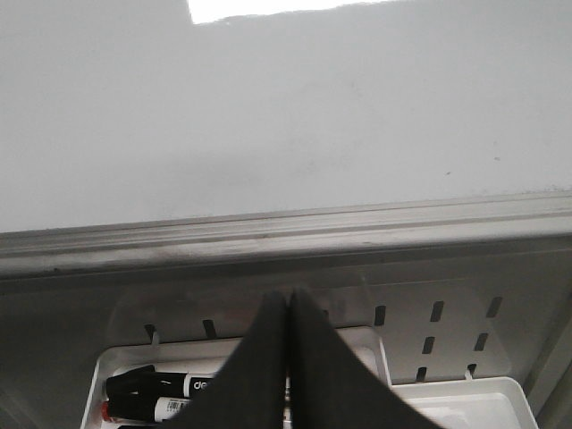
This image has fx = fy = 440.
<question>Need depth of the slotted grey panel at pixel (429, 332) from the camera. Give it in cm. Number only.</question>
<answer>32.8</answer>
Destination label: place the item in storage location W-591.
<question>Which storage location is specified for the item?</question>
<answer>The specified storage location is W-591.</answer>
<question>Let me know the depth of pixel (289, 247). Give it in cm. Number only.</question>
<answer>19.3</answer>
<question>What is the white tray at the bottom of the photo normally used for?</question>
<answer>Holding or organising small items</answer>
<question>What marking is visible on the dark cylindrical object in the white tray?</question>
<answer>It bears white lettering on a dark background.</answer>
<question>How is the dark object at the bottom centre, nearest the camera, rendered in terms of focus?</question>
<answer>It appears blurred and out of focus.</answer>
